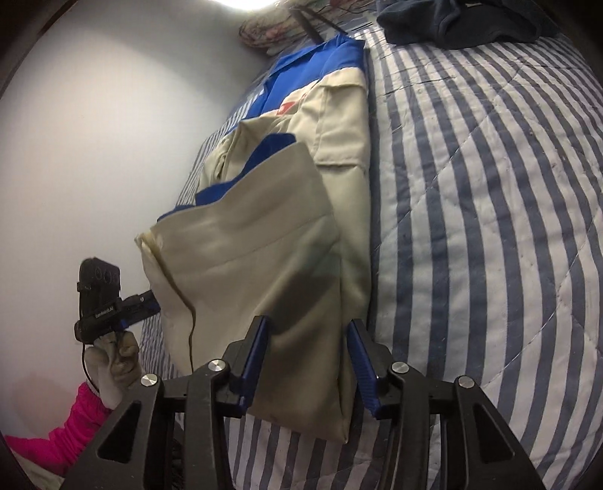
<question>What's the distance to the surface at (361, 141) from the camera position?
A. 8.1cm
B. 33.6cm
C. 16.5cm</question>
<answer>C</answer>
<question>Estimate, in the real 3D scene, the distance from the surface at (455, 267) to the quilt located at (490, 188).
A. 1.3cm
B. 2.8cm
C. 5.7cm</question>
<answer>C</answer>
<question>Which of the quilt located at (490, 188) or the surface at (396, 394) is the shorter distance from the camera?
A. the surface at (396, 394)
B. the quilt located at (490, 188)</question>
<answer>A</answer>
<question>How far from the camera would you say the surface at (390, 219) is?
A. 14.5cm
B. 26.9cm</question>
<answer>A</answer>
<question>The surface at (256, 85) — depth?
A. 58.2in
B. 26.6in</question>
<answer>B</answer>
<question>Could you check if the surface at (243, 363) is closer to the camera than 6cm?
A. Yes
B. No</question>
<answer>B</answer>
